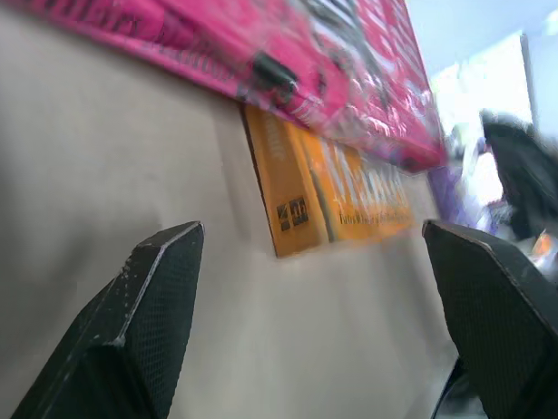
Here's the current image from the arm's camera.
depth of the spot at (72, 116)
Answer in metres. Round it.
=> 0.09 metres
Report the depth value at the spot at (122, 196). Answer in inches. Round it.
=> 4 inches
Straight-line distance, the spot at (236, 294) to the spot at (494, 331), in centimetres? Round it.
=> 8 centimetres
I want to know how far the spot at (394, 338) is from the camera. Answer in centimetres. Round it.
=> 23 centimetres
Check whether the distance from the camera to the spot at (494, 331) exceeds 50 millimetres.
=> yes
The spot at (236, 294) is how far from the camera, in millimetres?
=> 123 millimetres
